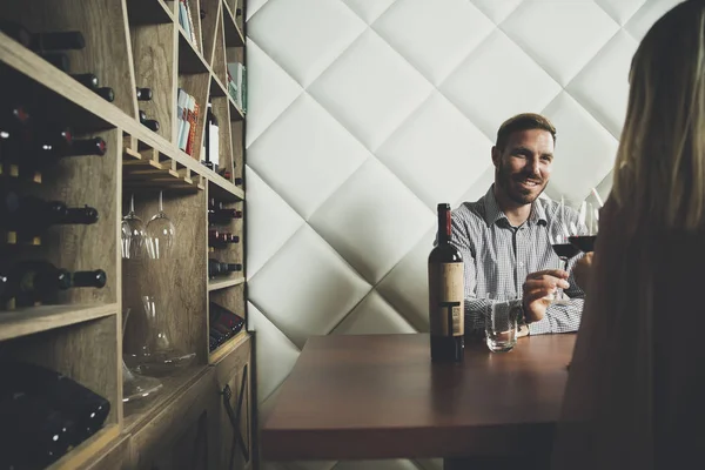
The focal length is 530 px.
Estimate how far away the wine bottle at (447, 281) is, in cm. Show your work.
Opposite edges: (445, 203), (445, 361)
Actual size ≈ 29.3 cm
Size in the image = 361 − 203 = 158 px
Distance = focal length × actual size / size in the image = 530 × 29.3 / 158 = 98.3 cm
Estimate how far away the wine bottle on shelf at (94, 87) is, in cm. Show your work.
Opposite edges: (71, 74), (113, 101)
Actual size ≈ 8.8 cm
Size in the image = √((113 − 71)² + (101 − 74)²) = 50 px
Distance = focal length × actual size / size in the image = 530 × 8.8 / 50 = 93.3 cm
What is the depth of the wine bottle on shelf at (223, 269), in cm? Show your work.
Opposite edges: (208, 268), (242, 268)
Actual size ≈ 12.1 cm
Size in the image = 242 − 208 = 34 px
Distance = focal length × actual size / size in the image = 530 × 12.1 / 34 = 188.6 cm
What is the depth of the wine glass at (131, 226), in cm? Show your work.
Opposite edges: (132, 194), (134, 258)
Actual size ≈ 17.7 cm
Size in the image = √((134 − 132)² + (258 − 194)²) = 64 px
Distance = focal length × actual size / size in the image = 530 × 17.7 / 64 = 146.6 cm
